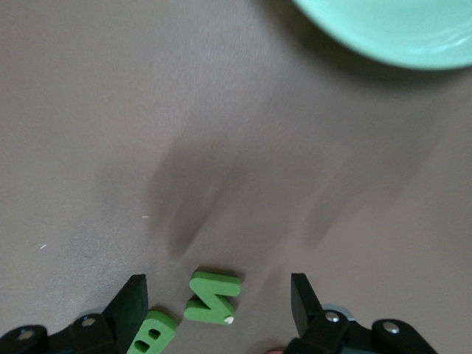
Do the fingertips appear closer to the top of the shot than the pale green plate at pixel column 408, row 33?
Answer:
No
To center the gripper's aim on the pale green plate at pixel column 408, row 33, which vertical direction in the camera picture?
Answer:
Up
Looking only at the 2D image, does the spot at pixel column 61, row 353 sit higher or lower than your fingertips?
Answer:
Lower
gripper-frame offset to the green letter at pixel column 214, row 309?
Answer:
Left by 0.004 m / down by 0.026 m / forward by 0.014 m
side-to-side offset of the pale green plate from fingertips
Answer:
Right by 0.105 m
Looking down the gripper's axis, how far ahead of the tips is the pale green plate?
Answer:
Approximately 0.007 m
